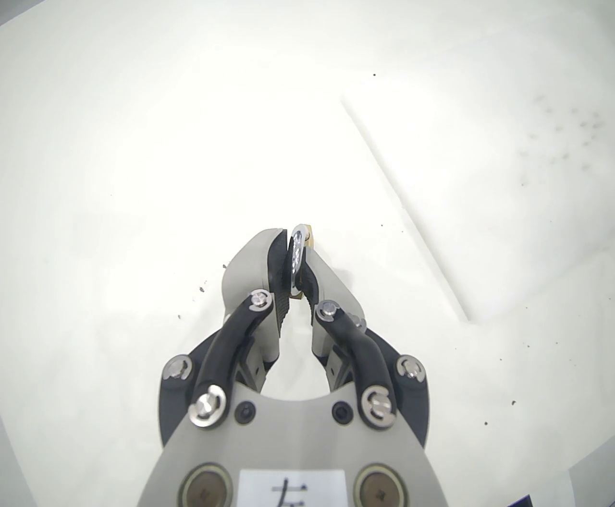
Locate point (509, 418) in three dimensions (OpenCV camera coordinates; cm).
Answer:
(15.9, 12.5, 15.8)

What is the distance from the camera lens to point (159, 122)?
0.175m

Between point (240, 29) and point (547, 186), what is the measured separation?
28.4 centimetres

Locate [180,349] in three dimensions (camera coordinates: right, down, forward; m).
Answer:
(-0.086, 0.069, 0.163)

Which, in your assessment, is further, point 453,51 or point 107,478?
point 453,51

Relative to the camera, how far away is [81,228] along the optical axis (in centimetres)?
16.9

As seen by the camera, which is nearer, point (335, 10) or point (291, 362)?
point (291, 362)

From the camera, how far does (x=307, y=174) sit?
0.171 m

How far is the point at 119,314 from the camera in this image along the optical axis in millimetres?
165

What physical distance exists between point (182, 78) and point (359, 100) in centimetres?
14.4

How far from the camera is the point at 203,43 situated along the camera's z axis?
18.1 cm

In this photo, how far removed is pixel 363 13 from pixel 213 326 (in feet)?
0.939

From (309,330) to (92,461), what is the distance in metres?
0.202

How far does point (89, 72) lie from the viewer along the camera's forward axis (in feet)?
0.589

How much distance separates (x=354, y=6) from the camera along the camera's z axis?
0.183 m

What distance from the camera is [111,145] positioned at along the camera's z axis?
0.571 ft

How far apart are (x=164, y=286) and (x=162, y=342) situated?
0.041 m

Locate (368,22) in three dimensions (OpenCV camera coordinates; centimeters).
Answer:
(5.9, -19.7, 18.2)

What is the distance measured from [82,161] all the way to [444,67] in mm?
305

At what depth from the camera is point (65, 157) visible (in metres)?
0.174
